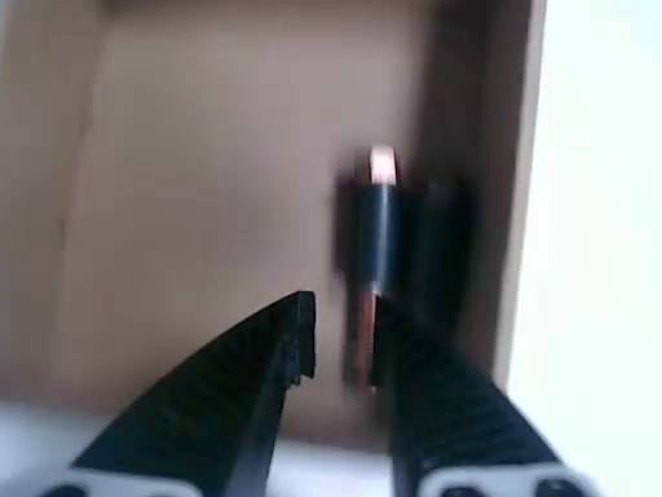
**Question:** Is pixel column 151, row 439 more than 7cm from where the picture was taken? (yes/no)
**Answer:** Yes

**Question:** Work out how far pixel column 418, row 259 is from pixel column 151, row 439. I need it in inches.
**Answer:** Approximately 4.2in

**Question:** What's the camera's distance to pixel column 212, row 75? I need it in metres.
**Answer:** Approximately 0.208m

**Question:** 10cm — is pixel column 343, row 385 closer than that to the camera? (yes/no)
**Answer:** No

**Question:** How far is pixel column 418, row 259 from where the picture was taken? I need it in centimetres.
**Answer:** Approximately 17.9cm

